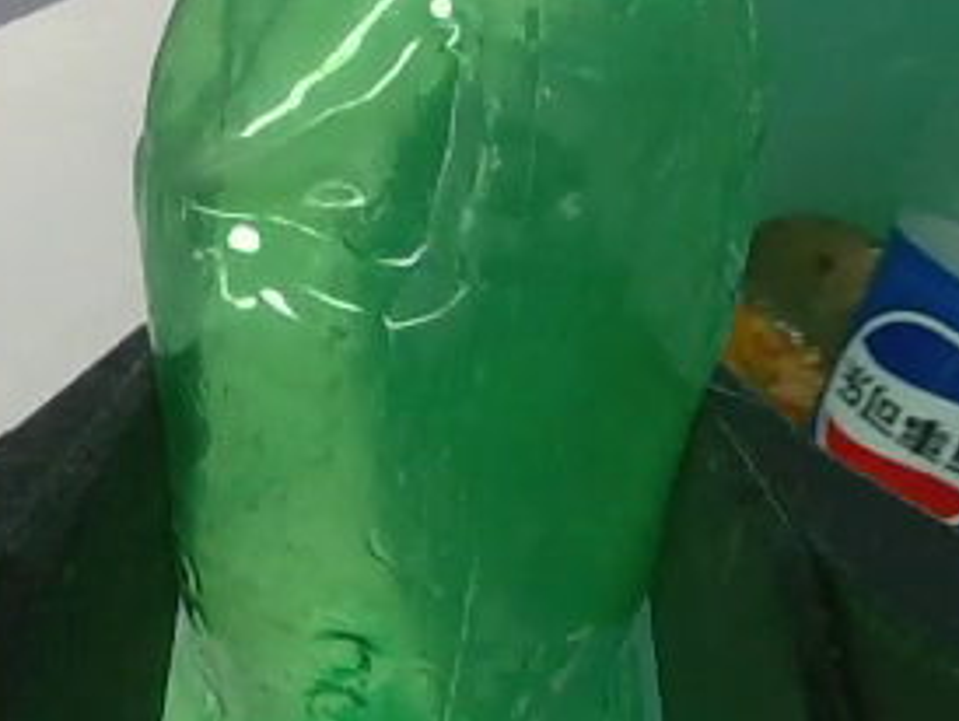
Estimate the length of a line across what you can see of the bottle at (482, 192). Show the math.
True size ≈ 4.9 cm
Edges: (145, 140), (744, 234)
Apparent size = √((744 - 145)² + (234 - 140)²) = 606 px
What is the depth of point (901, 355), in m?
0.324
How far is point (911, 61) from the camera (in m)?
0.348
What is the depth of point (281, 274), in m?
0.104
